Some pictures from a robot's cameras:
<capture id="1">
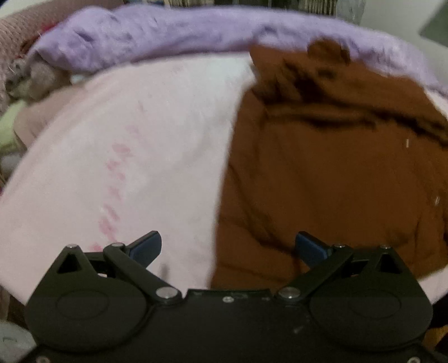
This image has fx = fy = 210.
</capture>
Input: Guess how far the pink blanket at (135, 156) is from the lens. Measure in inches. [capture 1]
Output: 8.9 inches
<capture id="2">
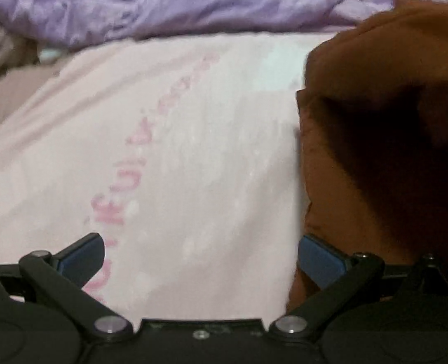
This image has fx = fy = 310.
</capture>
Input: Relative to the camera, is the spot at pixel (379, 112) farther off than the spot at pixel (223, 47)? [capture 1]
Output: no
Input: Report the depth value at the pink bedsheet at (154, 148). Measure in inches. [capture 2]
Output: 10.9 inches
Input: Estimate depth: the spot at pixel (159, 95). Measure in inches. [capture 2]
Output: 13.8 inches
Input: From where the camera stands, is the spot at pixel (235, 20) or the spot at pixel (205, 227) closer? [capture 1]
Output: the spot at pixel (205, 227)
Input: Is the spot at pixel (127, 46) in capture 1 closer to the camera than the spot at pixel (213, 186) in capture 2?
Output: no
